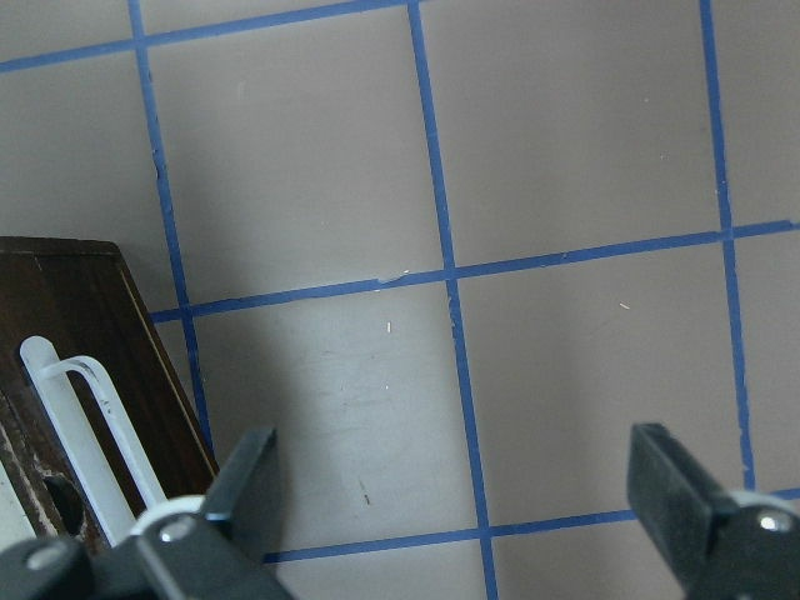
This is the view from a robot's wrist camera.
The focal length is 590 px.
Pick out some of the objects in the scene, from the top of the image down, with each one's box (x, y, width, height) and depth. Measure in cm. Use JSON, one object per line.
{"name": "brown wooden box", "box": [0, 238, 218, 313], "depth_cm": 43.1}
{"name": "white plastic handle", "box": [20, 336, 145, 209], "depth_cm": 35.1}

